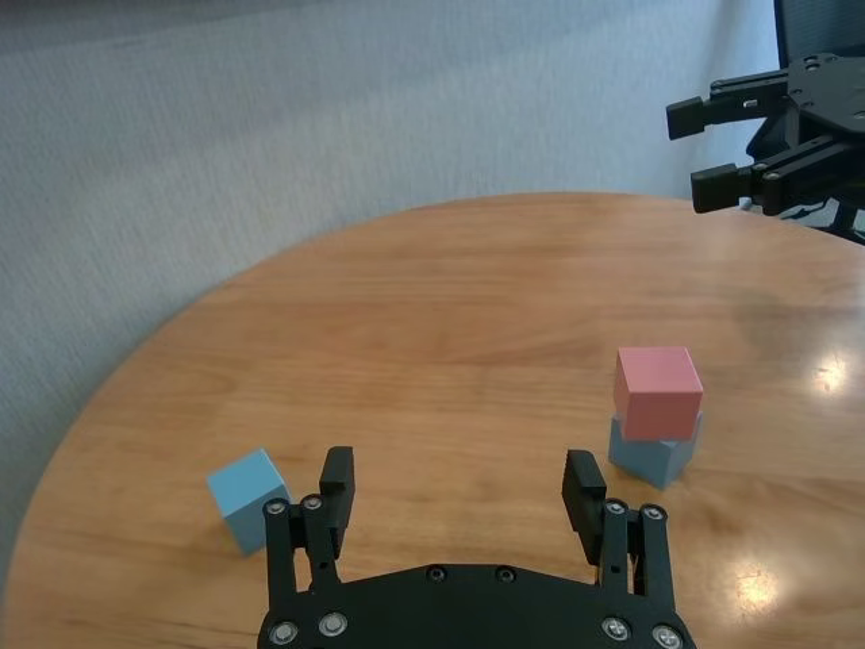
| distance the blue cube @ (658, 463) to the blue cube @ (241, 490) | 7.6 inches |
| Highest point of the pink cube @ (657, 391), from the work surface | 2.4 inches |
